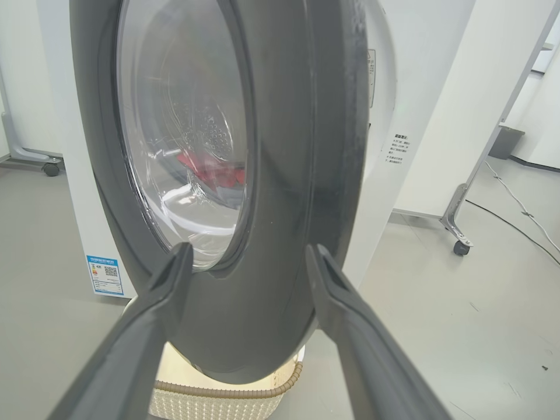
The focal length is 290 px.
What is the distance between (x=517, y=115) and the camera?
2521mm

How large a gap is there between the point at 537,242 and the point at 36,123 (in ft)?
6.482

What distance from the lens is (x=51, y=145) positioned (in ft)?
2.896

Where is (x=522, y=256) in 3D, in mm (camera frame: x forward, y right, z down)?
(1132, 930, 181)

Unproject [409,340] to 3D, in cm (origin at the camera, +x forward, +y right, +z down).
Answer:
(64.7, 29.3, 29.4)

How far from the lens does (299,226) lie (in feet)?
0.417

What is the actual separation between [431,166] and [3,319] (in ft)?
3.794

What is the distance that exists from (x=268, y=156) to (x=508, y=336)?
901mm

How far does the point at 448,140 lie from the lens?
928 mm

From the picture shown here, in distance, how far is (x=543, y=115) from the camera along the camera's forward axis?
239.7 cm

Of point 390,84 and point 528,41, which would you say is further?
point 528,41

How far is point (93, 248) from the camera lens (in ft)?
1.511

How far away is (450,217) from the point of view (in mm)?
1057

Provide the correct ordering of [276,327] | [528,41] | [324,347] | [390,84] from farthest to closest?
[528,41] → [324,347] → [390,84] → [276,327]

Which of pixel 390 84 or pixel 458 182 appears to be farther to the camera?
pixel 458 182

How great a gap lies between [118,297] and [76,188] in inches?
9.82

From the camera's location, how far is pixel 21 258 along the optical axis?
540 millimetres
